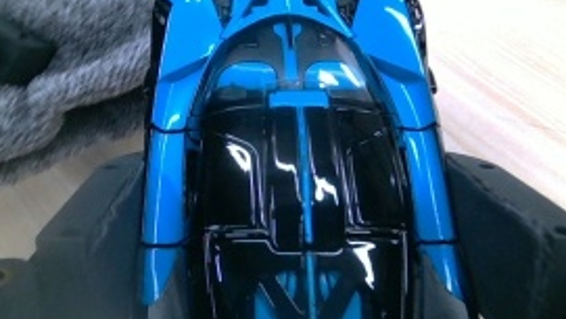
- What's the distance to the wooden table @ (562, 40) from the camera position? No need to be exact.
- around 26 centimetres
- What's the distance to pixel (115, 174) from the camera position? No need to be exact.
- around 8 centimetres
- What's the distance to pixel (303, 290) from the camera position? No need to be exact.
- around 7 centimetres
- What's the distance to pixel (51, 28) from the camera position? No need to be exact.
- around 15 centimetres
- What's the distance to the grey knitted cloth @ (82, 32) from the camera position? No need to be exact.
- around 15 centimetres
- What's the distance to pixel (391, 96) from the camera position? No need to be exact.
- around 9 centimetres
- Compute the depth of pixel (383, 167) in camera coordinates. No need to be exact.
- around 8 centimetres
